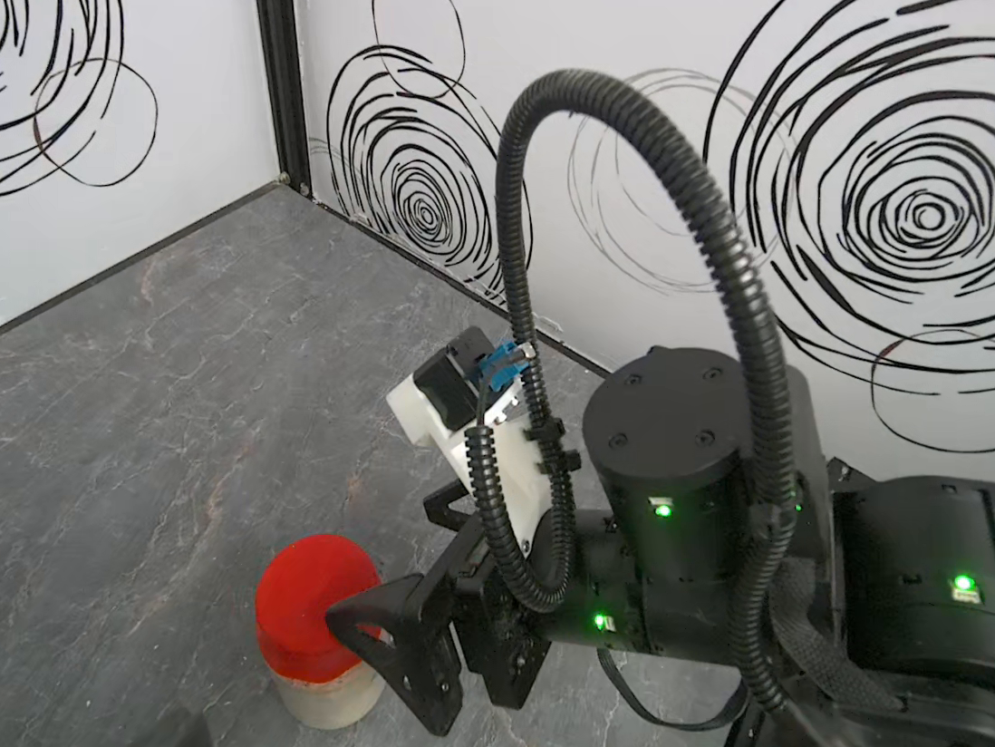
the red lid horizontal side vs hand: left
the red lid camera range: 34cm
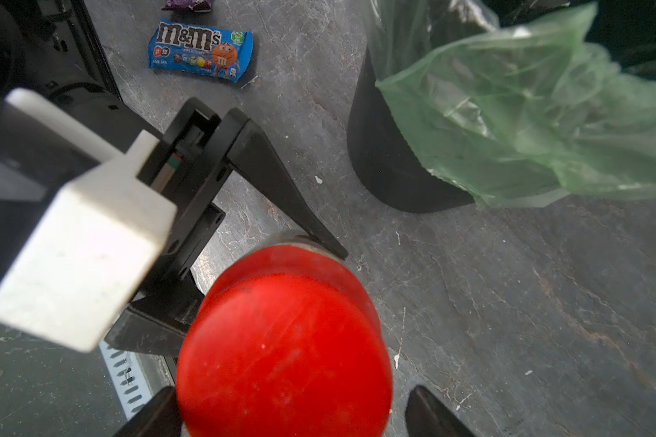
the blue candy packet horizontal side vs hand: left
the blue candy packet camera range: 35cm
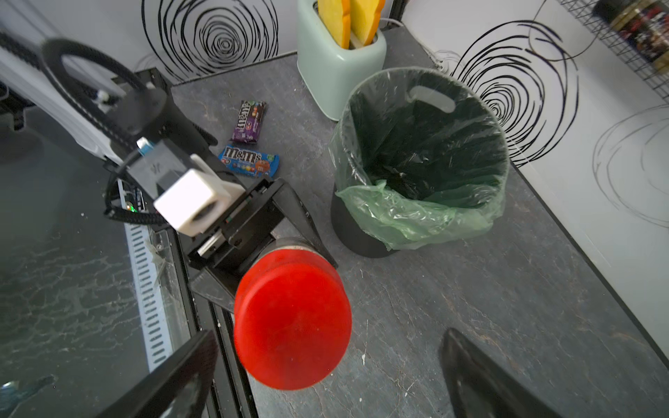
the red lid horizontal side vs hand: left
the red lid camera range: 12cm
